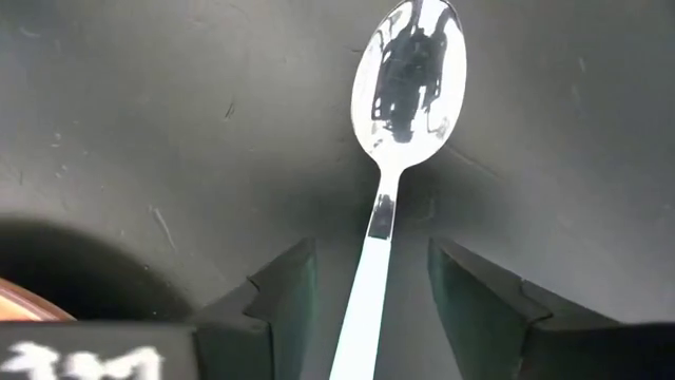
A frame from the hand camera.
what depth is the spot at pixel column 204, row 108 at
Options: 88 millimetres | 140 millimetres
140 millimetres

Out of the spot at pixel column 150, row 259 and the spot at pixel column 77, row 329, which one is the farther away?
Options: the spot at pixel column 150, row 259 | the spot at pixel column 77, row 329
the spot at pixel column 150, row 259

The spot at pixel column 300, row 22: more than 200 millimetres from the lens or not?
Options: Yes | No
No

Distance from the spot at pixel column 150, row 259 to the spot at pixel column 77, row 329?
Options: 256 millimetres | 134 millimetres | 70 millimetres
134 millimetres

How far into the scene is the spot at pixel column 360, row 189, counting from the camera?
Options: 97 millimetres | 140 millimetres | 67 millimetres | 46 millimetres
140 millimetres

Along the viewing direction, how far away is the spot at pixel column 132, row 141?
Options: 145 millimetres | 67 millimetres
145 millimetres

